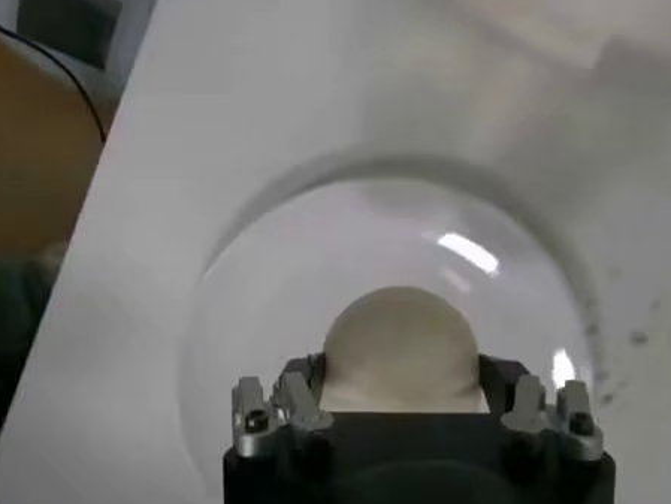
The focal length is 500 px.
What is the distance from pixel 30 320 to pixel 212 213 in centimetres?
91.5

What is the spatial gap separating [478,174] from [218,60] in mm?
213

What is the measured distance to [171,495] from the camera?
41.2 cm

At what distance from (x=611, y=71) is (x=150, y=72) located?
34.7 centimetres

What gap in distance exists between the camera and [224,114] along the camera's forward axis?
1.251ft

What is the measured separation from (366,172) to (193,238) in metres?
0.14

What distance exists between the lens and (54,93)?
1153 millimetres

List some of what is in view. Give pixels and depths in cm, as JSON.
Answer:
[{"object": "plate", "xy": [262, 281], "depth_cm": 37.6}]

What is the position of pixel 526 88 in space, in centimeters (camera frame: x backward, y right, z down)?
(-36.2, 14.4, -12.3)

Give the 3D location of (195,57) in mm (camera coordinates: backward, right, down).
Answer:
(-379, -104, -145)

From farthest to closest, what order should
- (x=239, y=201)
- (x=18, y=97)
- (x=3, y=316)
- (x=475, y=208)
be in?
(x=18, y=97)
(x=3, y=316)
(x=239, y=201)
(x=475, y=208)

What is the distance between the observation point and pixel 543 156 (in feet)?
1.20

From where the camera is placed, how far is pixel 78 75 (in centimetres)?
90.2

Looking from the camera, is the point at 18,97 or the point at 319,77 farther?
the point at 18,97

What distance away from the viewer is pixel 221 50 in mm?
377

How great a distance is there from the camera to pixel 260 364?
0.39 metres

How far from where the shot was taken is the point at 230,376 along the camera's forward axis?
0.39 metres

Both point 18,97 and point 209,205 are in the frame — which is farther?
point 18,97
